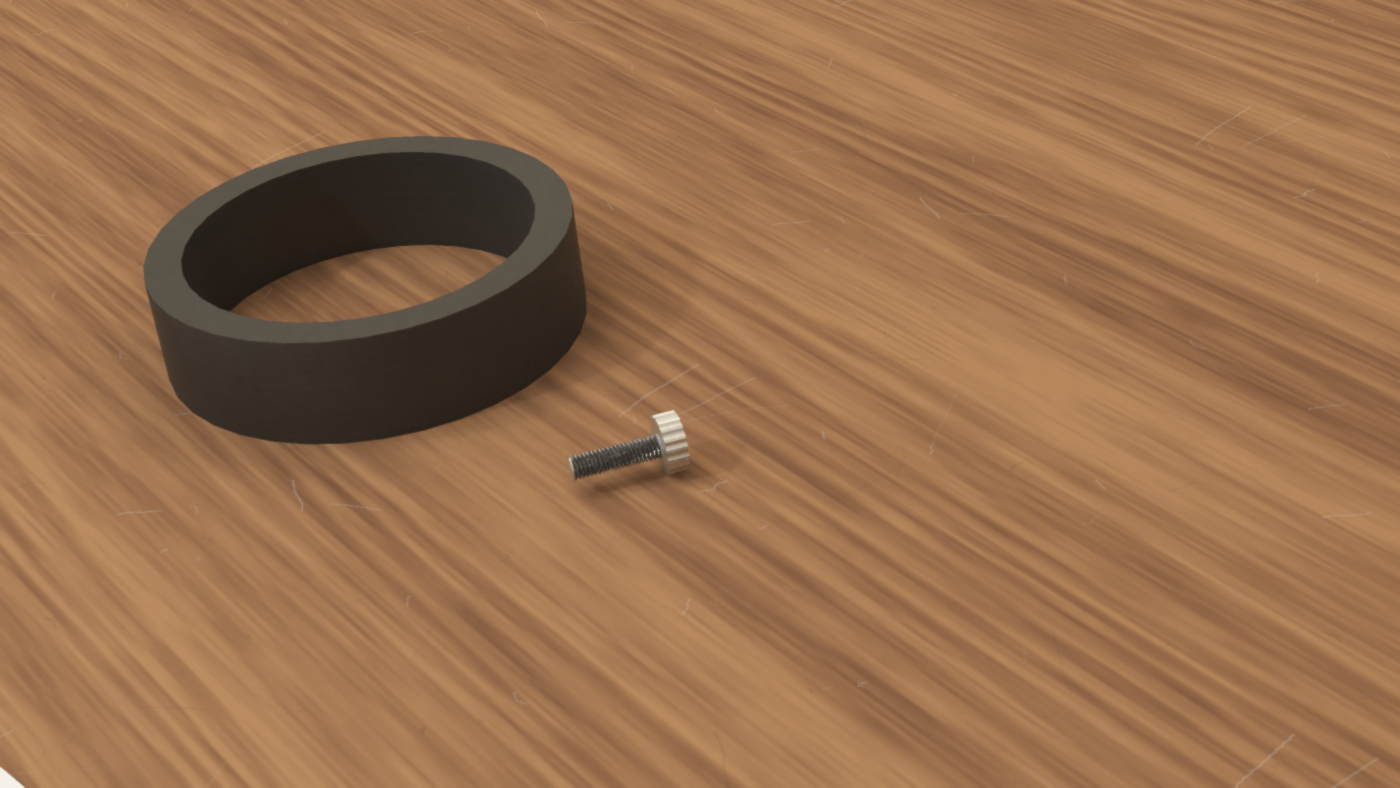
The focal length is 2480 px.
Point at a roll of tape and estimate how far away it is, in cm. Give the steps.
Pixel: (381, 353)
Opposite edges: (157, 332), (578, 248)
Apparent size = √((578 − 157)² + (332 − 248)²) = 429 px
True size ≈ 8.9 cm
Depth = focal length × true size ÷ apparent size = 2480 × 8.9 ÷ 429 = 51.4 cm
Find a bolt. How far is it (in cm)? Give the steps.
Pixel: (639, 451)
Opposite edges: (569, 469), (685, 439)
Apparent size = √((685 − 569)² + (469 − 439)²) = 120 px
True size ≈ 2.3 cm
Depth = focal length × true size ÷ apparent size = 2480 × 2.3 ÷ 120 = 47.5 cm
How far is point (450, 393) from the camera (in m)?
0.503
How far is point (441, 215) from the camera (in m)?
0.568
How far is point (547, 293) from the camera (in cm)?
51.3
